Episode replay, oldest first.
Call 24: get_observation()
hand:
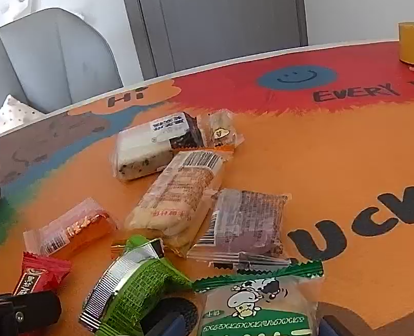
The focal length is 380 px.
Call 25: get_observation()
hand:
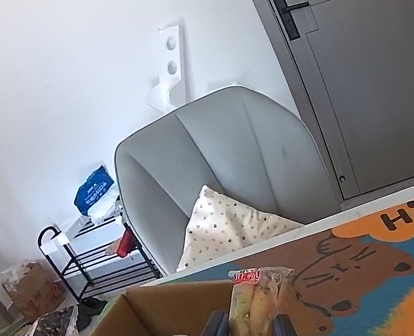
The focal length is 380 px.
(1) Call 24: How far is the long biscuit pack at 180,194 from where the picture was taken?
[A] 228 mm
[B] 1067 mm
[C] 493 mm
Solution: A
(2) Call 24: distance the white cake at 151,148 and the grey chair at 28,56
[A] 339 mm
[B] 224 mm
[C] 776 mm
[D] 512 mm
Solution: C
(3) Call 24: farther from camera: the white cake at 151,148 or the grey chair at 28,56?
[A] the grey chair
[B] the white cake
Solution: A
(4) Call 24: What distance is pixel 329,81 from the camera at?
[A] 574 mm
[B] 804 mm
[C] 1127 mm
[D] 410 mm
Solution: D
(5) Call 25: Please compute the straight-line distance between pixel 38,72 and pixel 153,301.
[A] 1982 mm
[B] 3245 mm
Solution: A
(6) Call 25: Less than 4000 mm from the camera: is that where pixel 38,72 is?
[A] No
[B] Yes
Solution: B
